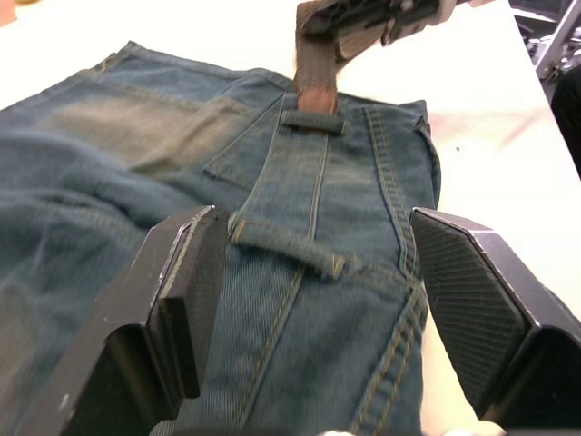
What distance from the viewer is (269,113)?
12.35 inches

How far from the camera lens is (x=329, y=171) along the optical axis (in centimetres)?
27.1

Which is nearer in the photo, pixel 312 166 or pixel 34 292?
pixel 34 292

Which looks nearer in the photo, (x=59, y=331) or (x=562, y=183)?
(x=59, y=331)

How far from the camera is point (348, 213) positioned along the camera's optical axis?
0.780 feet

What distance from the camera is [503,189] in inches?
10.42

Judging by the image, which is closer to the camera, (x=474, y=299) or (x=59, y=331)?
(x=474, y=299)

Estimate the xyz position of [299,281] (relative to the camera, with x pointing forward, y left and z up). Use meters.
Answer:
(0.200, -0.006, -0.036)

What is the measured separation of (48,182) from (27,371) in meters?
0.137

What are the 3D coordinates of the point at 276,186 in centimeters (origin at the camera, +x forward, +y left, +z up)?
(25.4, 0.9, 2.2)

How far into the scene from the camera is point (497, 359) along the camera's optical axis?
0.199 feet

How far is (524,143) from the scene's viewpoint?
30.5 centimetres

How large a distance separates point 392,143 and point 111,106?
24.9 cm

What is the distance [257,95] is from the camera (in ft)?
1.097

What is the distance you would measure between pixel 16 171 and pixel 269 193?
0.185 meters

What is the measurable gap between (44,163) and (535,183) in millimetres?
370

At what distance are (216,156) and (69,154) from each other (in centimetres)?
11.0

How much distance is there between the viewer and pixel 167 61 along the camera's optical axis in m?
0.384

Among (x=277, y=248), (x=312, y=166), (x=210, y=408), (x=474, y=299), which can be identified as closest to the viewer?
(x=474, y=299)

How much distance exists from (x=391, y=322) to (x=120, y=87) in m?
0.325

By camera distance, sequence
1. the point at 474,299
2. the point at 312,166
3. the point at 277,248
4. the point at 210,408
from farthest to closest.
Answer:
the point at 312,166, the point at 277,248, the point at 210,408, the point at 474,299

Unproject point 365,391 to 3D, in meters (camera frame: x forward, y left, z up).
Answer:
(0.163, -0.036, -0.081)

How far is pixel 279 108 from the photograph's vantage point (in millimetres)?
317
